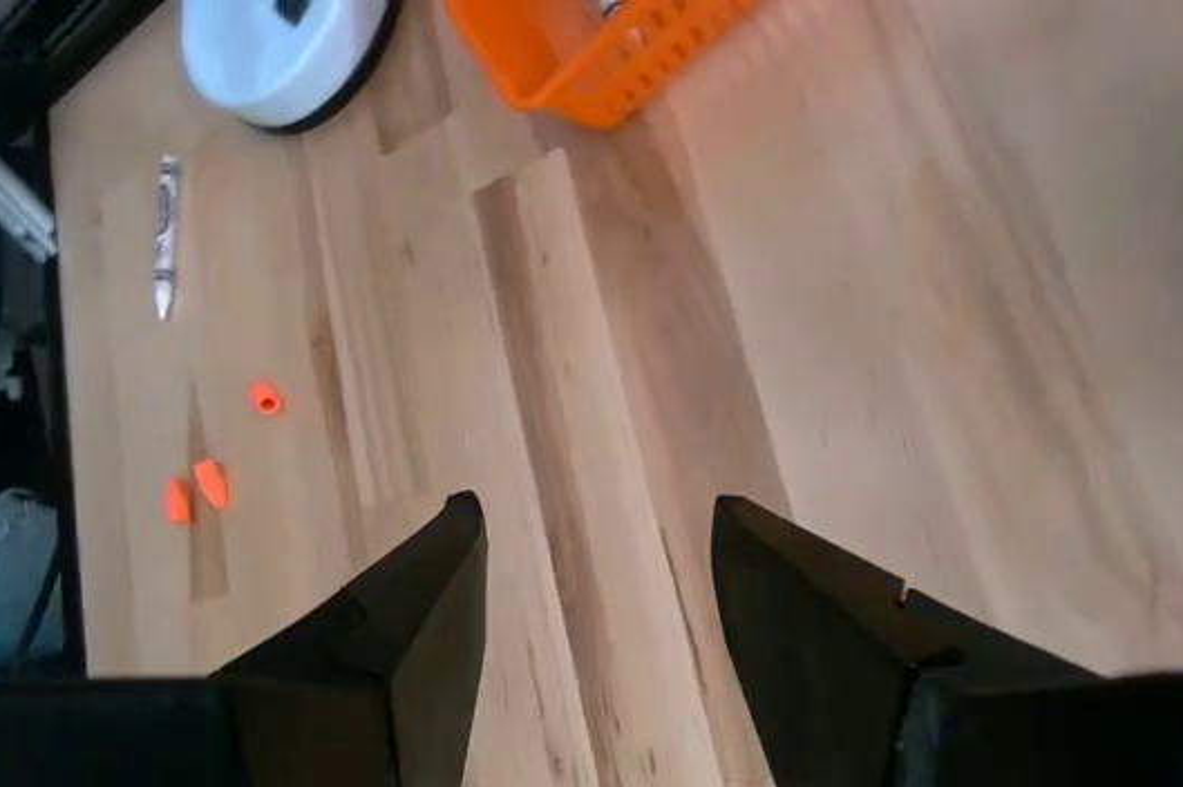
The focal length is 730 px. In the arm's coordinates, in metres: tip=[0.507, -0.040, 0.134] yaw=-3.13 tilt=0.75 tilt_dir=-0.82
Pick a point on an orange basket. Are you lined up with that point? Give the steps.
Orange basket: at (580, 65)
Spot straight below the gripper: (809, 524)
Offset right in the image: about -0.046 m
Offset up in the image: about 0.137 m
Image right, in the arm's axes = (cos(yaw), sin(yaw)) = (cos(-3.13), sin(-3.13)) = (-1.000, -0.012)
Image up, in the arm's axes = (-sin(yaw), cos(yaw)) = (0.012, -1.000)
Move = offset right * image right + offset up * image up = -0.046 * (-1.000, -0.012) + 0.137 * (0.012, -1.000) = (0.048, -0.136) m
Target = tip + move = (0.507, -0.040) + (0.048, -0.136) = (0.555, -0.176) m
Length of the move = sqrt(0.048^2 + (-0.136)^2) = 0.144 m
Lined up (within 0.02 m)? 0.144 >= 0.02, so no
